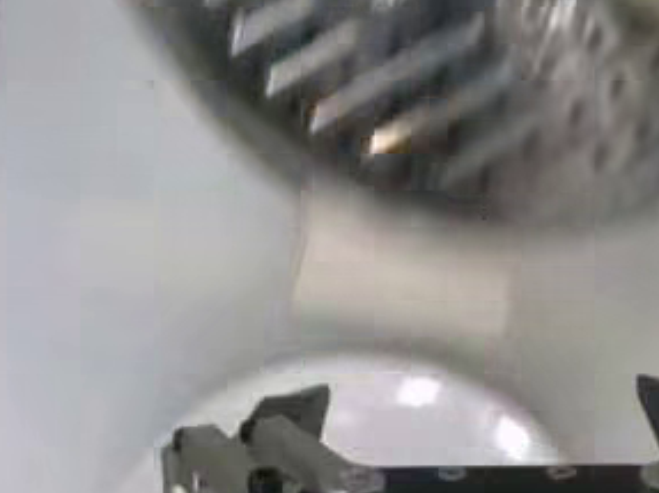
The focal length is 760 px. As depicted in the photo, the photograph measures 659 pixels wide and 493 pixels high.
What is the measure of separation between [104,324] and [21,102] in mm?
142

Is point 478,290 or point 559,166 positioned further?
point 559,166

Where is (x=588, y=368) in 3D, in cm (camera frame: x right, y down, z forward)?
(16.5, 7.8, 46.4)

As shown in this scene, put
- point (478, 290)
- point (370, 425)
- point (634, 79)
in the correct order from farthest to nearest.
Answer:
1. point (370, 425)
2. point (634, 79)
3. point (478, 290)

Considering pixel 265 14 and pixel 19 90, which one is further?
pixel 19 90

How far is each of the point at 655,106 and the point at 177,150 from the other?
0.28 m

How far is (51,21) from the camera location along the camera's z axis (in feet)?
1.58

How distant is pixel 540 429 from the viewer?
442 mm

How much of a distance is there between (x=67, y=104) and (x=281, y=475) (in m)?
0.38

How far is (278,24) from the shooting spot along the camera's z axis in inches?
12.85

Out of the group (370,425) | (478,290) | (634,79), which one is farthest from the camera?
(370,425)

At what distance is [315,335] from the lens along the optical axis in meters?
0.47

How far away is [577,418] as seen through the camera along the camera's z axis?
46.3 cm

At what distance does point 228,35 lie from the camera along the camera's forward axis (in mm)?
326

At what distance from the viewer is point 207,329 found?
0.47 meters

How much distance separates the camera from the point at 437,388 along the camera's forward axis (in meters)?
0.45

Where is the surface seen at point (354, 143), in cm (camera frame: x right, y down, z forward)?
(1.2, -4.4, 32.6)

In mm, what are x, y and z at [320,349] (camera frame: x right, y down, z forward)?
(-4, 62, 470)

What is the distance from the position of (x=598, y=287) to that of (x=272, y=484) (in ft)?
1.18

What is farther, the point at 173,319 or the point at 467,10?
the point at 173,319

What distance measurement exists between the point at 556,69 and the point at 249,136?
151 mm

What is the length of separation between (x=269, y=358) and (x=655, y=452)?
0.25m

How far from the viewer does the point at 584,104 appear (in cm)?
32.5
